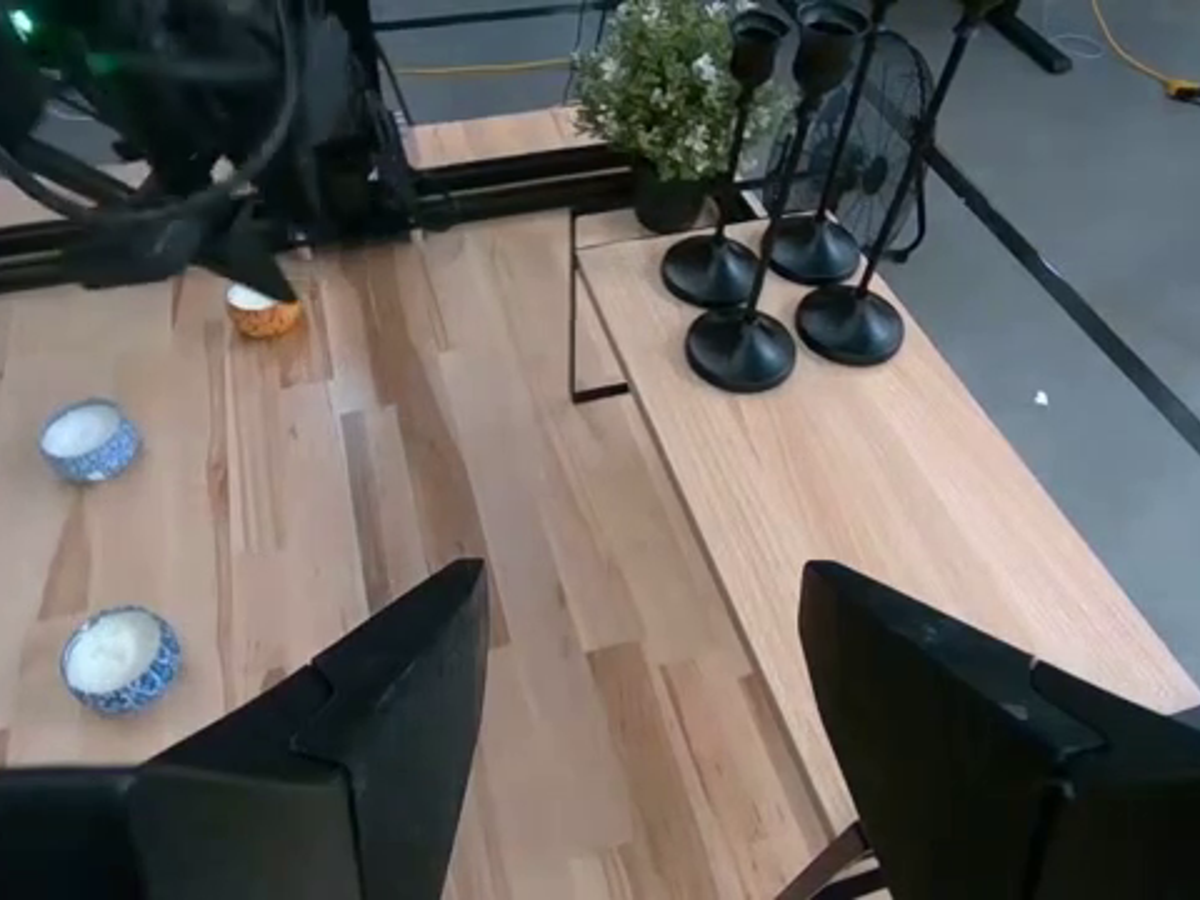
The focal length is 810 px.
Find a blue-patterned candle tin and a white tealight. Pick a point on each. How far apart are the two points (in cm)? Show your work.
Blue-patterned candle tin: pixel (93, 436), depth ≈ 59.0 cm
White tealight: pixel (108, 653), depth ≈ 48.7 cm
Gap across the image ≈ 15.2 cm
Depth gap = 59.0 − 48.7 = 10.3 cm
Straight-line distance = √(gap across the image² + depth gap²) = √(15.2² + 10.3²) = 18.4 cm
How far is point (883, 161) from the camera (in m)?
1.785
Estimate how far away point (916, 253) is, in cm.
217.9
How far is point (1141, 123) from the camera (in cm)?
263.6
